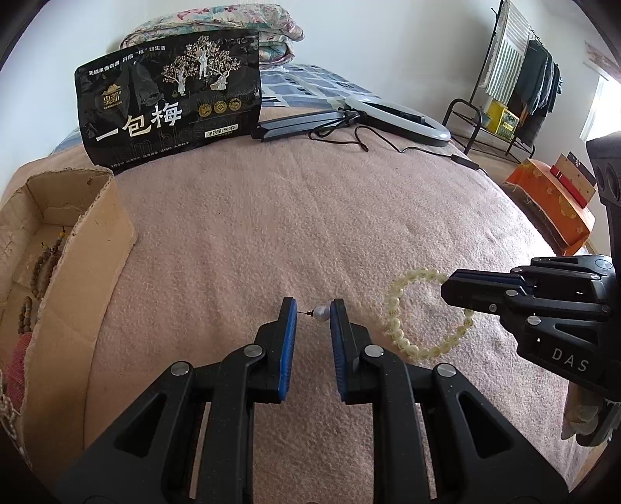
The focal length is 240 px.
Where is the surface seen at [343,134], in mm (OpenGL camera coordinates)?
(50, 172, -344)

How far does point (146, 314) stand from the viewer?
0.121 meters

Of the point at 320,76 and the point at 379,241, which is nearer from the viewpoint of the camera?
the point at 379,241

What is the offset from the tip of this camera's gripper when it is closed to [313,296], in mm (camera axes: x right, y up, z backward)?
(1, 1, -22)

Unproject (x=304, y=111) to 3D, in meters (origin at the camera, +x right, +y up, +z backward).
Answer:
(-0.013, 0.242, -0.387)

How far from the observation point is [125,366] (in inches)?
3.73

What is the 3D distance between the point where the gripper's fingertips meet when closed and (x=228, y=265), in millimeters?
65

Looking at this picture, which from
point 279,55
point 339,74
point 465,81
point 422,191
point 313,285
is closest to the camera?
point 313,285

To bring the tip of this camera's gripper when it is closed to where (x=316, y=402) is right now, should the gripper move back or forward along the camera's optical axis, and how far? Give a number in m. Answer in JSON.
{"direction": "back", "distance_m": 0.023}

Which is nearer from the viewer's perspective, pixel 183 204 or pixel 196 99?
pixel 183 204

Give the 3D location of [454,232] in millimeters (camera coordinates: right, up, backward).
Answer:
(153, 13, -223)

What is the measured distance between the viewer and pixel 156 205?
0.606 ft

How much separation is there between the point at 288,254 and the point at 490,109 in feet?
7.337

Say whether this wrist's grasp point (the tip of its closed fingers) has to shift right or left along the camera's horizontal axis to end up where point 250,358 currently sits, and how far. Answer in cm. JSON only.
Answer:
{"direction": "left", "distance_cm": 2.0}

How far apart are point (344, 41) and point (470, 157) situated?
47.41 inches

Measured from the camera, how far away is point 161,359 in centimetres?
10.5

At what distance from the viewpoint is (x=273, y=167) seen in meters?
0.246

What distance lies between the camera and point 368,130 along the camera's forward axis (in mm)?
378

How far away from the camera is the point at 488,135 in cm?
178.5

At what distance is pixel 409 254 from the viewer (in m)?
0.190

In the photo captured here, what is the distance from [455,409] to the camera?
46 mm

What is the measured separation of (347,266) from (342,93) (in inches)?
26.24

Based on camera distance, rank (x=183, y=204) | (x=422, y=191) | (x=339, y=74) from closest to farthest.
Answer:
1. (x=183, y=204)
2. (x=422, y=191)
3. (x=339, y=74)

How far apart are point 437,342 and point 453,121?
225.4cm

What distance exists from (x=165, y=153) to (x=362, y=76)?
158.2 centimetres

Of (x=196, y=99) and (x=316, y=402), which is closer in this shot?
(x=316, y=402)

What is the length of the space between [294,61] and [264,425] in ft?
5.197
